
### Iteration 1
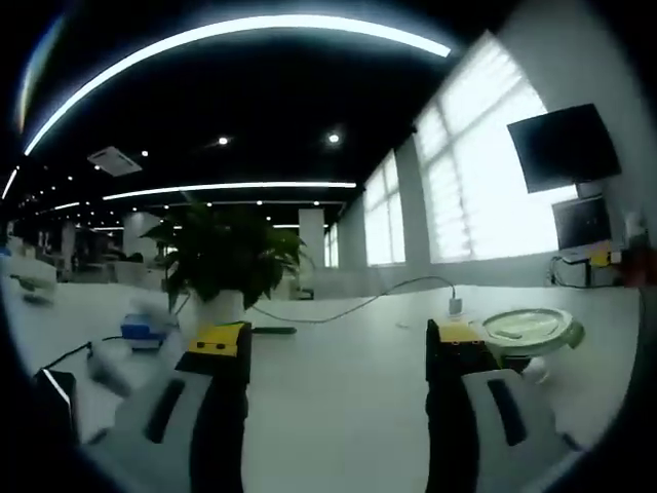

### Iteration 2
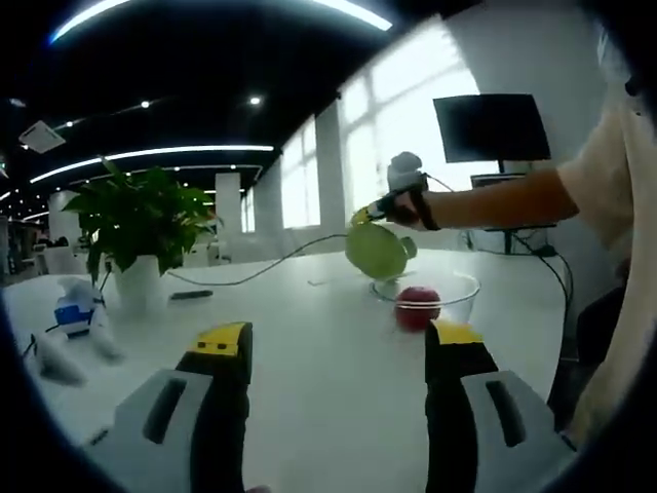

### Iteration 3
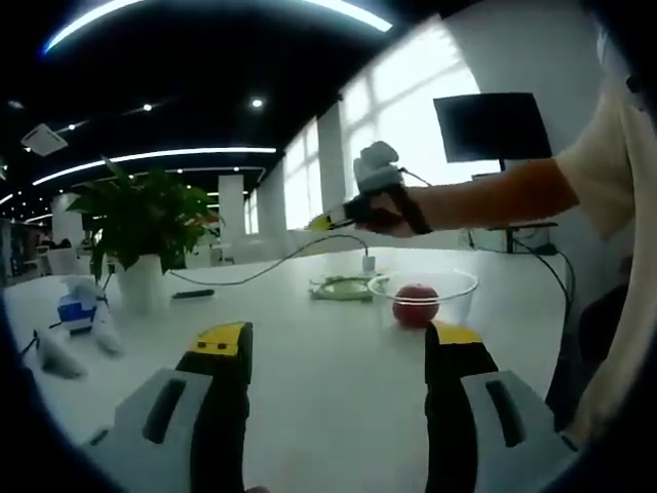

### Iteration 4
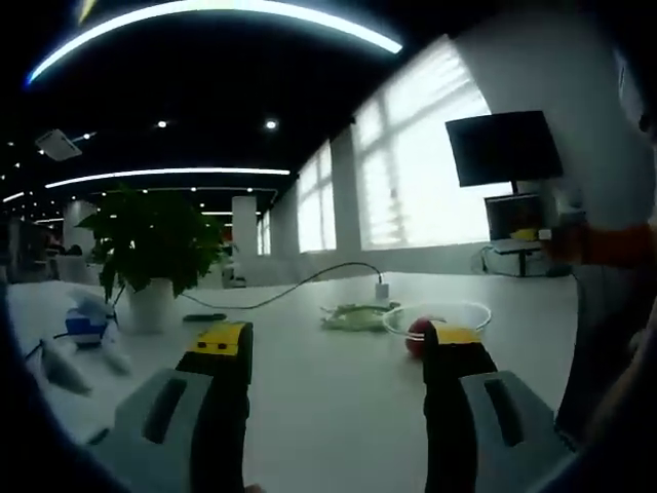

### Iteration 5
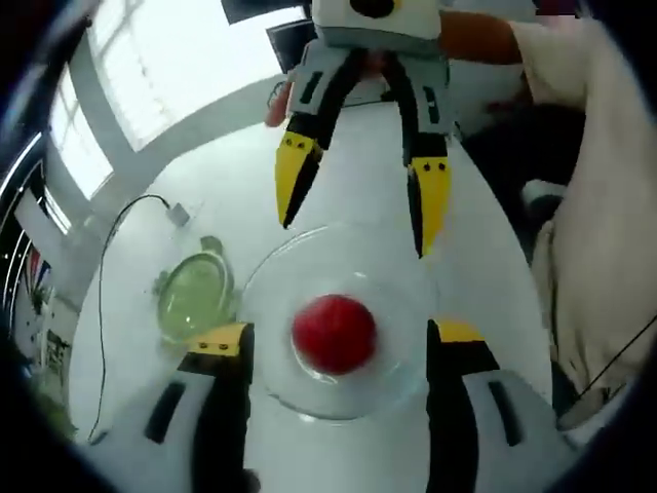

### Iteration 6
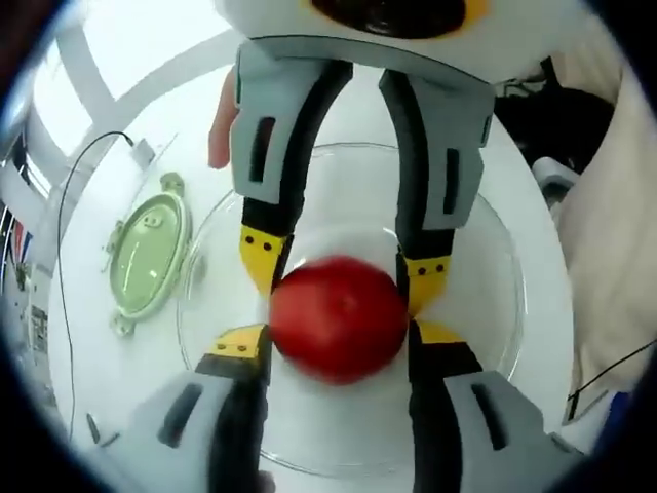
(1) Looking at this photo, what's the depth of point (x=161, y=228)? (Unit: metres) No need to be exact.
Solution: 0.2 metres
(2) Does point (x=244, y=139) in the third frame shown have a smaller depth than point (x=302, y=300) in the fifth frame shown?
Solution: no
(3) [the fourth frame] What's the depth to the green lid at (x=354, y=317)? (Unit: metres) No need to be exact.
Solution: 0.5 metres
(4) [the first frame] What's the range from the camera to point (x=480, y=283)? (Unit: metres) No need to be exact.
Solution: 1.5 metres
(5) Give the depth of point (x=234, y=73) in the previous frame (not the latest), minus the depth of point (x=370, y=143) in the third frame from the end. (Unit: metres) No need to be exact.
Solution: -1.5 metres
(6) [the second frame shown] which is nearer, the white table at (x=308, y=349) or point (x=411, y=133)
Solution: the white table at (x=308, y=349)
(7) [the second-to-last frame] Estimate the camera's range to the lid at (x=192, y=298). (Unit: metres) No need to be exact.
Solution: 0.3 metres
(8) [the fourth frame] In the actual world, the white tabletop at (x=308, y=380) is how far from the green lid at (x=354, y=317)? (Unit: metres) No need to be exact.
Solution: 0.3 metres
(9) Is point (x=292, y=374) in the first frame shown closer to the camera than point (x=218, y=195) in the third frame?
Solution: yes
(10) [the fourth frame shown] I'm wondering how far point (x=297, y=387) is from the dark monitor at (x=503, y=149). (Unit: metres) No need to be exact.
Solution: 1.2 metres
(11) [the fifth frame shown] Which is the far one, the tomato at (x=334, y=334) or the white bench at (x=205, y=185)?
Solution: the white bench
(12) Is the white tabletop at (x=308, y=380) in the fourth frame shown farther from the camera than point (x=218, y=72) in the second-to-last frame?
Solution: no
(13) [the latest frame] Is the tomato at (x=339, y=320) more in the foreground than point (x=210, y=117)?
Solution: yes
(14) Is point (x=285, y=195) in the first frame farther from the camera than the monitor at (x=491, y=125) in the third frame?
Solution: yes
